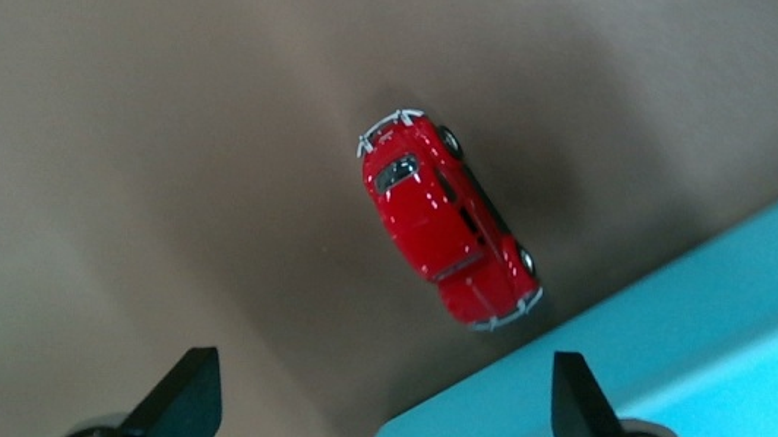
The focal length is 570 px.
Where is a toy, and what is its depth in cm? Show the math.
Pixel: (440, 217)
Endpoints: (380, 120), (508, 321)
Apparent span = √((508 − 380)² + (321 − 120)²) = 238 px
Real span ≈ 11.5 cm
Distance from the camera = focal length × real span ÷ apparent span = 570 × 11.5 ÷ 238 = 27.5 cm
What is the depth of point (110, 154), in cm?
33.0
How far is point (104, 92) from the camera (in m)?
0.321
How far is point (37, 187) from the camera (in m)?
0.349
